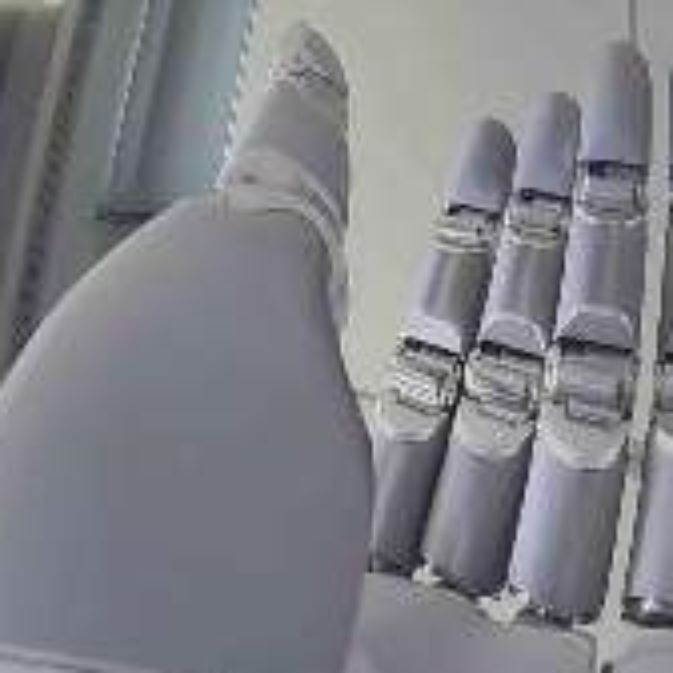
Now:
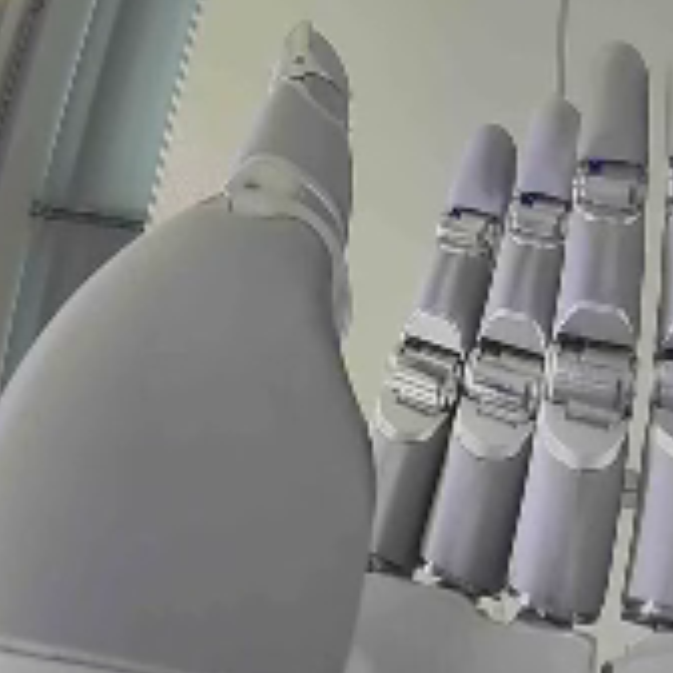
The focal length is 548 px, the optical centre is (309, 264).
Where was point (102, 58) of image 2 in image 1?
[160, 59]
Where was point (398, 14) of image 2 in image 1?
out of view
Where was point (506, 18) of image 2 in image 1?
out of view
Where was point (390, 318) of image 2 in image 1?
hidden
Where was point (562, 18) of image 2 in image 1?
out of view
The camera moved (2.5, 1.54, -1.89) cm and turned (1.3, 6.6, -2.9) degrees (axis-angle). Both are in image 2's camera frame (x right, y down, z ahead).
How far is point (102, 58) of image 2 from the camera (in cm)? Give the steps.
In image 1: (160, 59)
Lens distortion: too large to triangulate
Depth: about 176.5 cm
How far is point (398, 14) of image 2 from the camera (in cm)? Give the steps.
In image 1: out of view, so can't triangulate
Depth: about 114.3 cm
